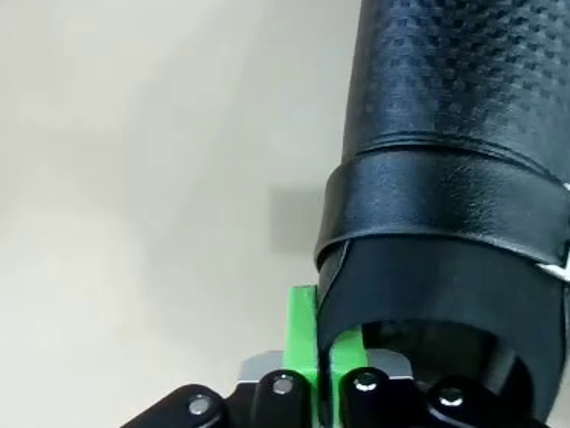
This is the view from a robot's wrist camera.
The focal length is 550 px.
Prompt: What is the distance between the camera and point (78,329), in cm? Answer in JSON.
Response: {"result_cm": 26.2}

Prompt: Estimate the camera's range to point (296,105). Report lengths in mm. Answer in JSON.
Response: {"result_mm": 205}

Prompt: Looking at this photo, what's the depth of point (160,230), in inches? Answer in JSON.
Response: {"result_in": 9.2}

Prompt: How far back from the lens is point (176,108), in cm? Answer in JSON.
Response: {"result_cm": 21.5}

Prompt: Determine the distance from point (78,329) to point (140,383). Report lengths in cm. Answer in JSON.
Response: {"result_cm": 4.1}

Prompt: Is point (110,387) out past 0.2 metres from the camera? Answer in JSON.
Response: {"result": true}

